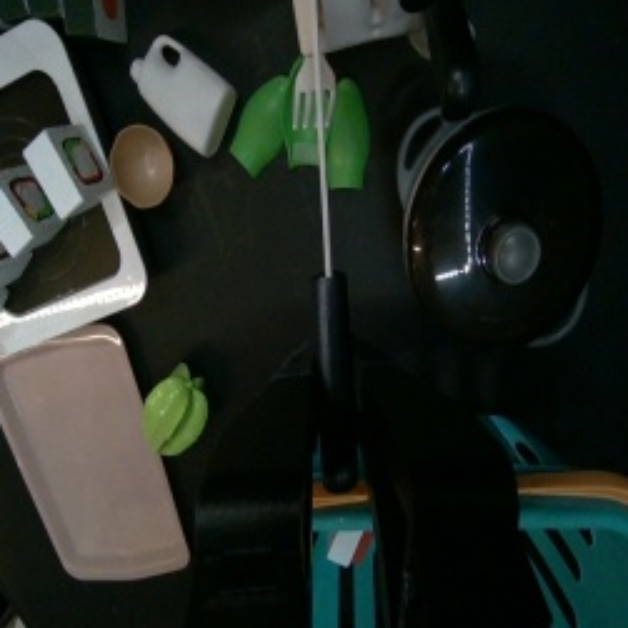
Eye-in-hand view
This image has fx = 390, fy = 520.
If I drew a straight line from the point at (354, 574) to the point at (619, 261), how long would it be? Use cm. I get 28.3 centimeters.
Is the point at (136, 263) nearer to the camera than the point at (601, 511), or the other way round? Should be the point at (601, 511).
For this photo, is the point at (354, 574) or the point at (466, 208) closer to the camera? the point at (466, 208)
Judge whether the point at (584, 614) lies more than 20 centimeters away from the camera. yes
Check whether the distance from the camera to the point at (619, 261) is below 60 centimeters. yes
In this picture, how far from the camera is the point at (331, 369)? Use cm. About 11.5 centimeters.
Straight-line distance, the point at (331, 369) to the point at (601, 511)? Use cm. About 18.1 centimeters apart.
